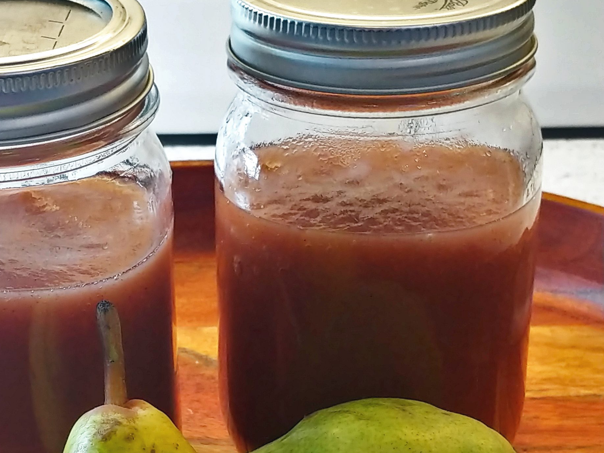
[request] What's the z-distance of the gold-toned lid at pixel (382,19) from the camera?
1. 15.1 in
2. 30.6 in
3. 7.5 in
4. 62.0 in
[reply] 1
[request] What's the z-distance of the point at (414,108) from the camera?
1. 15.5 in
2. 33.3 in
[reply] 1
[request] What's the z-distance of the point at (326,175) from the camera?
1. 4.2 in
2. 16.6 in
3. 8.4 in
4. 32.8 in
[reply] 2
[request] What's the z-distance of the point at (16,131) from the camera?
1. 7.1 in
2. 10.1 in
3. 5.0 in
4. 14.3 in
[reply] 4
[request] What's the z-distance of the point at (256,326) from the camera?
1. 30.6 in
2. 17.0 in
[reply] 2
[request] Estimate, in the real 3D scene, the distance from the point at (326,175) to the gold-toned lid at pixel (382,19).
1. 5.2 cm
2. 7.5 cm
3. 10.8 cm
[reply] 1
